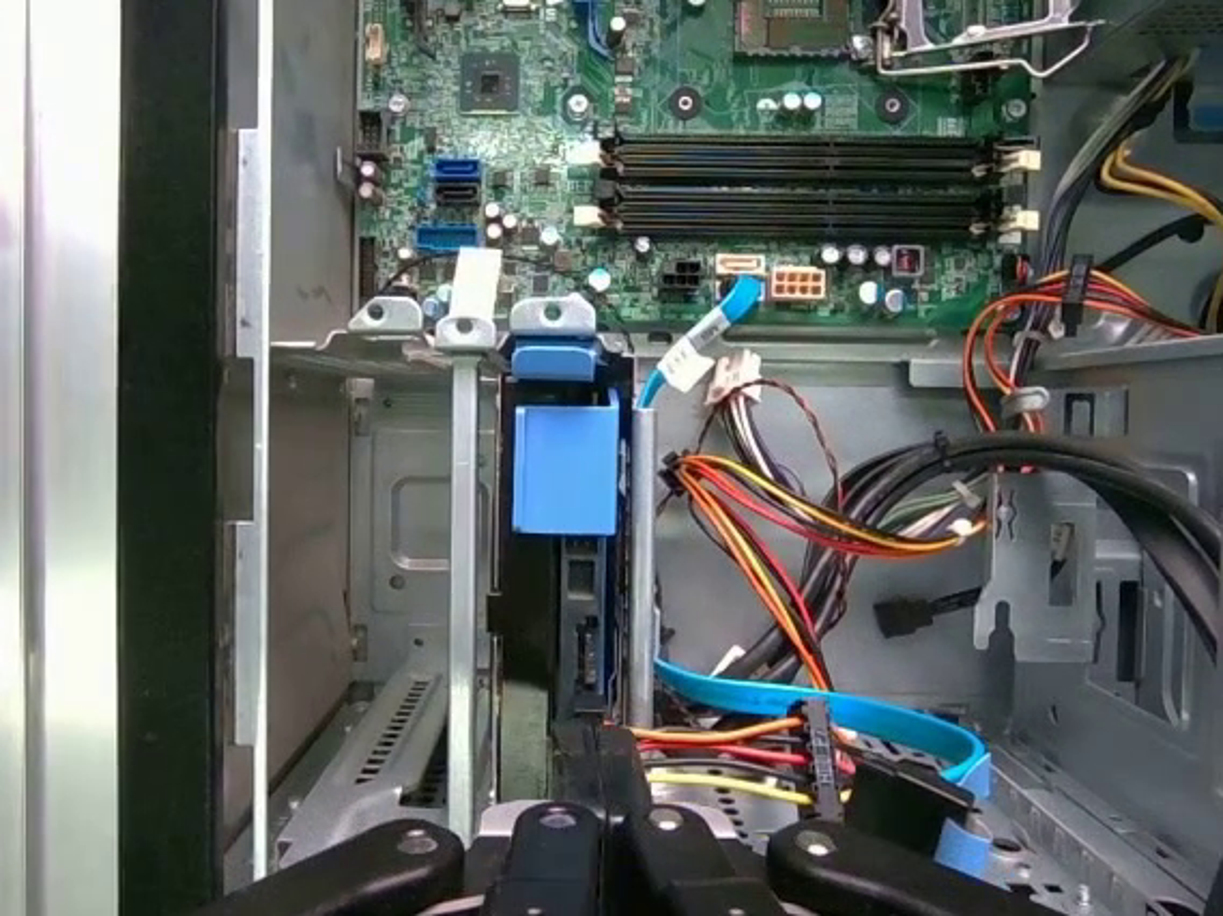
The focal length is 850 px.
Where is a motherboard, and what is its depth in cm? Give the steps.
Pixel: (628, 97)
Edges: (360, 113), (1029, 119)
Size in the image = √((1029 - 360)² + (119 - 113)²) = 669 px
Physical size ≈ 24.1 cm
Distance from the camera = focal length · physical size / size in the image = 850 · 24.1 / 669 = 30.6 cm
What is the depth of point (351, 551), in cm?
33.0
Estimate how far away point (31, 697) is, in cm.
34.2
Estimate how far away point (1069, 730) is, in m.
0.279
